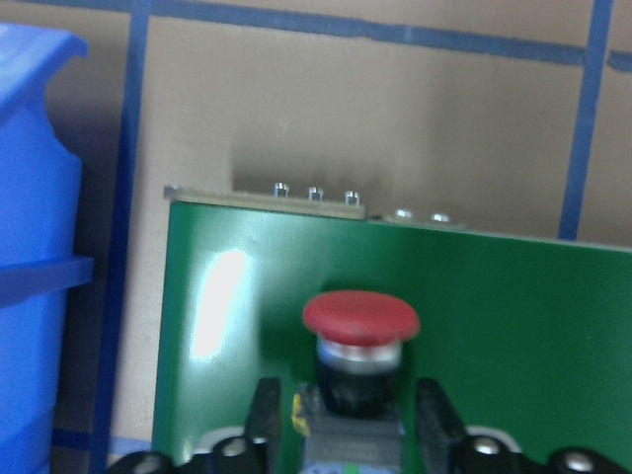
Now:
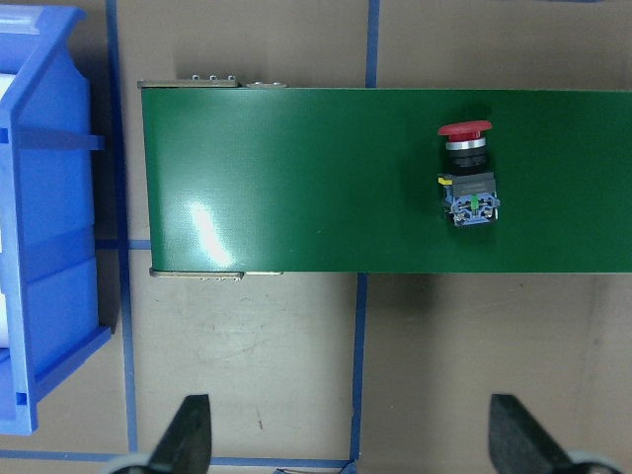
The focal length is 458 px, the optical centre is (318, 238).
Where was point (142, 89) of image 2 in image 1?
[174, 202]
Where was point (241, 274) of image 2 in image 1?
out of view
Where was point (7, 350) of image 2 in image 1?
out of view
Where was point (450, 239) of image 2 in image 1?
out of view
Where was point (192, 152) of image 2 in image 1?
[259, 338]
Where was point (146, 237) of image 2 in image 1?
[143, 436]
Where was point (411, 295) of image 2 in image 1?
out of view
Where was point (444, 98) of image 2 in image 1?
out of view
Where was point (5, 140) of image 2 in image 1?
out of view
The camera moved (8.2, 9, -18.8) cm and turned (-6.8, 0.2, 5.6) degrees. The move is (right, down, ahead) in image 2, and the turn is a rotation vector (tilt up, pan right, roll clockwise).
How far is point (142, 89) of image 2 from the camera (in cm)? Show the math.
Match in image 1: (174, 202)
Lens distortion: small
With the camera's turn undone = (174, 202) rotated by (6.8, -0.2, -5.6) degrees = (165, 161)
Shift in y = 161 - 89 = 72 px
Pixels from centre = 161 - 238 = -77 px
Depth = (focal length * move down - pixels from centre * move ahead) / shift = (458 * 9 - (-77) * (-18.8)) / 72 = (4122 - 1447.6) / 72 = 2674.4 / 72 = 37.1 cm
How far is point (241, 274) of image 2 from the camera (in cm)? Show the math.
Match in image 1: out of view, so can't triangulate
Depth by eye: about 39.0 cm
